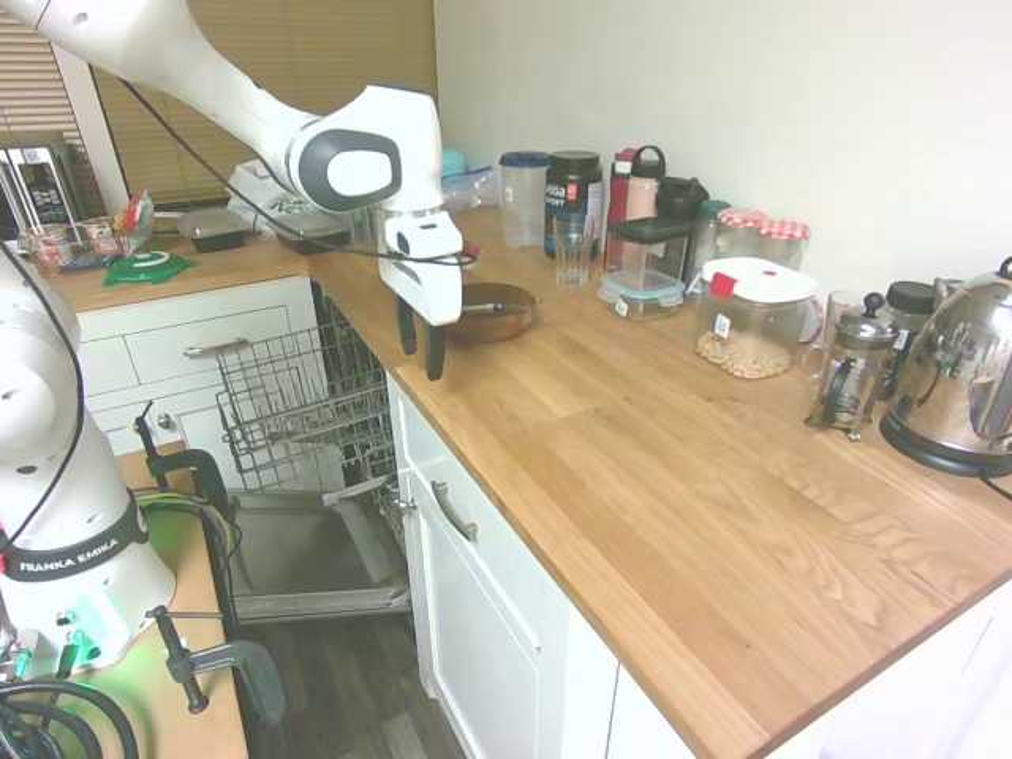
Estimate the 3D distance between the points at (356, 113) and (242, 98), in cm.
13.0
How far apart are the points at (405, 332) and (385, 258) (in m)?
0.106
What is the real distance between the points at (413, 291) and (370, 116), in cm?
20.5
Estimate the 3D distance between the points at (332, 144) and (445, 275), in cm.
18.0
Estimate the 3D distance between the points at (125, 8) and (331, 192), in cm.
21.9
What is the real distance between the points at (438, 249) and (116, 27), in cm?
34.1
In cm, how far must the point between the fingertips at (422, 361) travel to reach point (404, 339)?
4.6
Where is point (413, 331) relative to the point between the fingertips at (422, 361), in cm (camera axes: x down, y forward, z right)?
-4.3, 1.9, -1.6
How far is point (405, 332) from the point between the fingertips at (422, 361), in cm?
5.0
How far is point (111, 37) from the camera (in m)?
0.498
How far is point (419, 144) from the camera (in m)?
0.684
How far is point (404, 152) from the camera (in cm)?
68.0
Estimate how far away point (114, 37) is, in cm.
49.9
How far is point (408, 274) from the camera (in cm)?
76.7
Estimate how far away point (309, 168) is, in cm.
63.1
